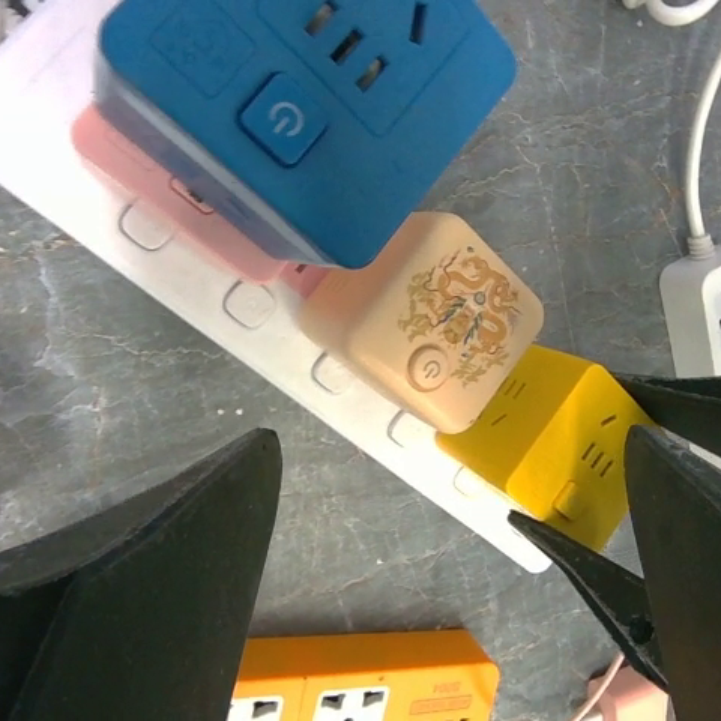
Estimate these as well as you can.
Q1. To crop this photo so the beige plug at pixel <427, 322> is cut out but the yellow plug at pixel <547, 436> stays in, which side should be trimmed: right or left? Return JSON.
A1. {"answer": "left"}

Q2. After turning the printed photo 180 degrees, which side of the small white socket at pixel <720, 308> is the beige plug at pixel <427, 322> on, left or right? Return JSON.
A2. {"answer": "right"}

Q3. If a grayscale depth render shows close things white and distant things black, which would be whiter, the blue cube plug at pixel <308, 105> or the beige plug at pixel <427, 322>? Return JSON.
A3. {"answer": "the blue cube plug"}

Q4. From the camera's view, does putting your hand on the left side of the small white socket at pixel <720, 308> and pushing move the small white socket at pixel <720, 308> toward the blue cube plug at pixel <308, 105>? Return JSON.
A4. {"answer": "no"}

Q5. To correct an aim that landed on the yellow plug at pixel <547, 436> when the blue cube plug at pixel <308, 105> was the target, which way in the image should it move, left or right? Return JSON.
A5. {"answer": "left"}

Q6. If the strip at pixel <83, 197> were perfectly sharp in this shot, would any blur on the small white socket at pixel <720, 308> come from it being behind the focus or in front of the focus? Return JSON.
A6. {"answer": "behind the focus"}

